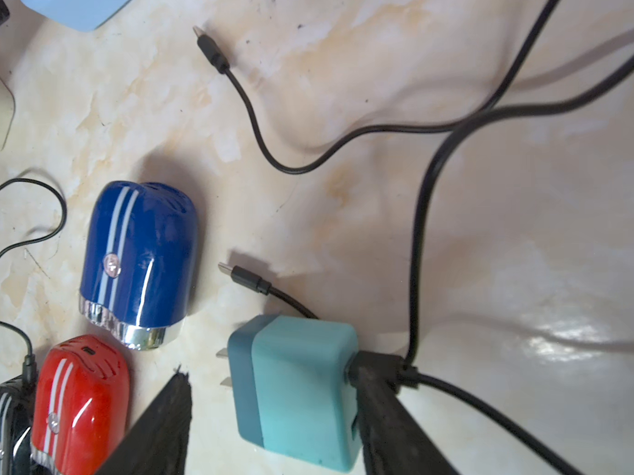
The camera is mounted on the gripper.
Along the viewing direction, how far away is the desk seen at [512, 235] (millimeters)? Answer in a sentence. The camera is 113 millimeters from the desk seen at [512, 235].
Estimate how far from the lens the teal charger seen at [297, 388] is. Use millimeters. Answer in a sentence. That's 110 millimeters.
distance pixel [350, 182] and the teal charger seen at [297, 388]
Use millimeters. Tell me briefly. Close to 74 millimeters.
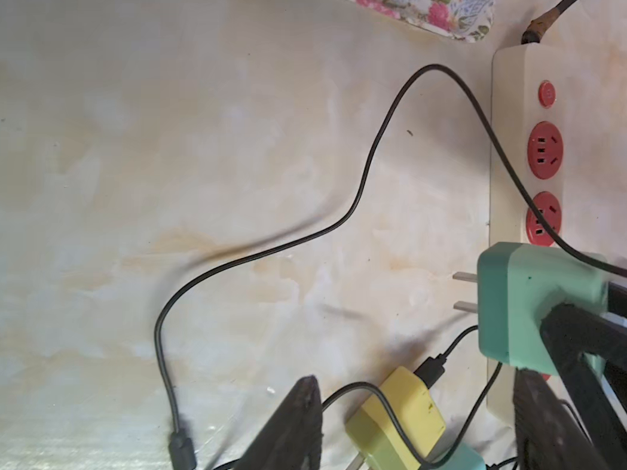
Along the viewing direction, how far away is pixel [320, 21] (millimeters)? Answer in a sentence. The camera is 198 millimeters from pixel [320, 21].
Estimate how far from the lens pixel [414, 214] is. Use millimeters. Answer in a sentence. That's 239 millimeters.
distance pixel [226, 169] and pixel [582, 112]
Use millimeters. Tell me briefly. Close to 290 millimeters.
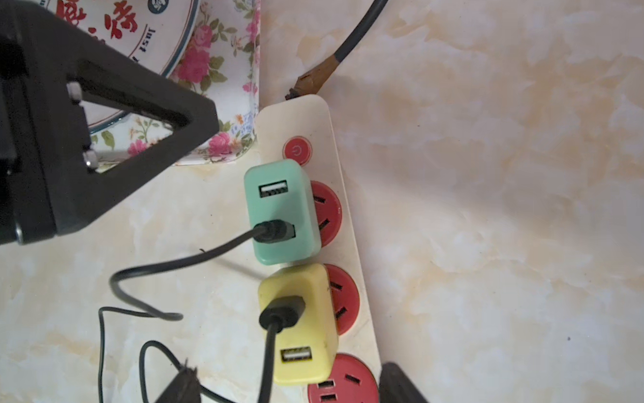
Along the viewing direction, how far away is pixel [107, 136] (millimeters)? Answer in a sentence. The camera is 236 millimeters from pixel [107, 136].
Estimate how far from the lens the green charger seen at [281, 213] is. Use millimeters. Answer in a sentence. That's 139 millimeters.
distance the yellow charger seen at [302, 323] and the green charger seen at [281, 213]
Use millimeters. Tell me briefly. Close to 43 millimeters.
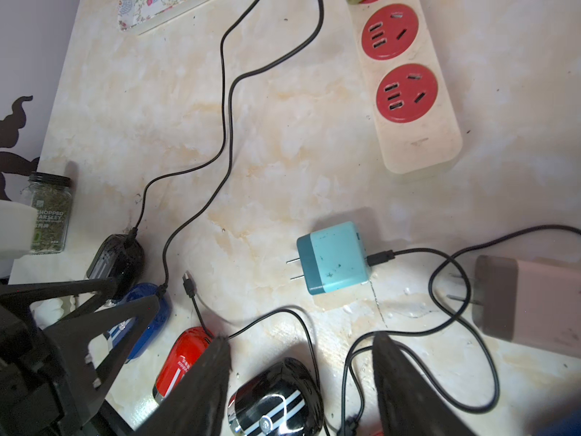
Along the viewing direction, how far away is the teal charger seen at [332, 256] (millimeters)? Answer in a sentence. The camera is 175 millimeters from the teal charger seen at [332, 256].
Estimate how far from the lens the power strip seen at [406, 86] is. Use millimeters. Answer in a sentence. That's 156 millimeters.
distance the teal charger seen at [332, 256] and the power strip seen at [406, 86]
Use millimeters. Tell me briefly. Close to 118 millimeters.
